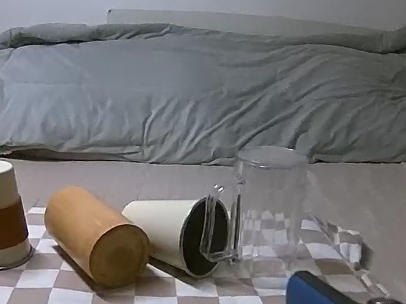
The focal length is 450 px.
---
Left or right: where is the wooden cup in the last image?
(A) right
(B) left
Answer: B
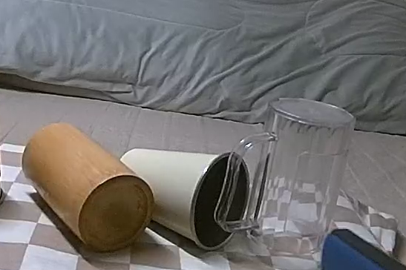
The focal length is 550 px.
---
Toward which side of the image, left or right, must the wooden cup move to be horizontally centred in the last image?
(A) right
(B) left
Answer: A
